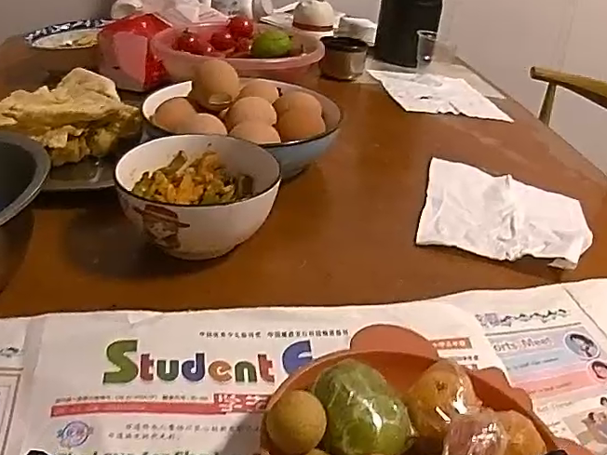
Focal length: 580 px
Operator: If the napkin at pixel (477,211) were pushed directly away from the centre of the photo, which way would it move in the image, right or left?
Robot: right
Operator: Does the white food bowl at pixel (192,232) fall inside the right half of the frame?
Robot: no
Operator: If the camera panned right, would the white food bowl at pixel (192,232)'s distance from the centre of the view grow?
Robot: yes
